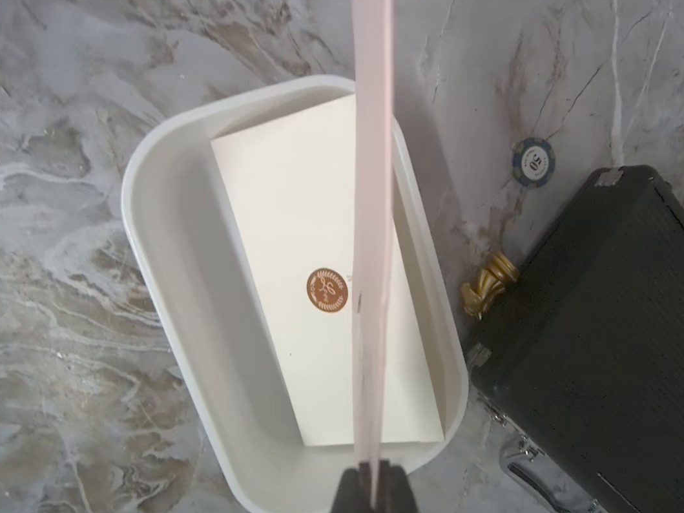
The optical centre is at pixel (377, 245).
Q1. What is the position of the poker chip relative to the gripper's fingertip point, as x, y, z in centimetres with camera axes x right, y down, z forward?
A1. 13.3, -11.3, 27.0

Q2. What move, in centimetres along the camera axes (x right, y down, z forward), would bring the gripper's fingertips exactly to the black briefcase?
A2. 20.4, 3.5, 24.4

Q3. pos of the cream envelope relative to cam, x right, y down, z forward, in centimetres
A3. -4.7, -2.2, 28.0

